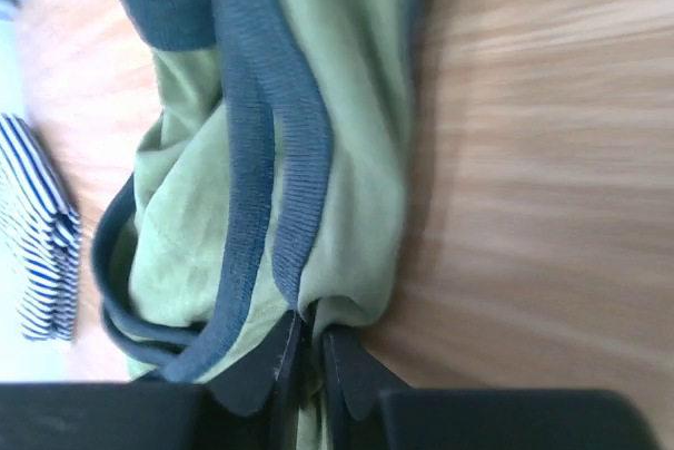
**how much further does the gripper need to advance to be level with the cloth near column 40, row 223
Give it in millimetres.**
183 mm or so.

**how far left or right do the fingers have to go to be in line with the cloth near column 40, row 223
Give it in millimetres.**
Best guess: 239 mm to the left.

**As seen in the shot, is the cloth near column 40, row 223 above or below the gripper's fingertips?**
The cloth near column 40, row 223 appears above the gripper's fingertips in the shot.

